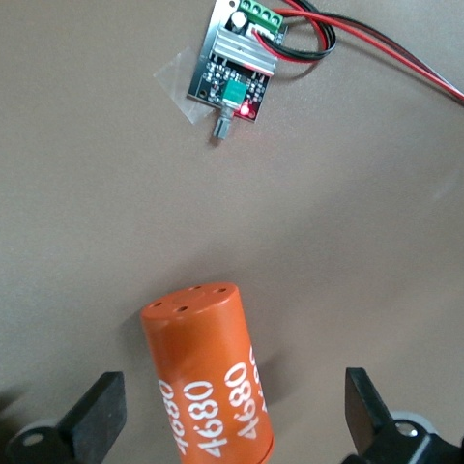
**tool tip to the orange cylinder at (194, 326), distance please
A: 34mm B: 54mm**
A

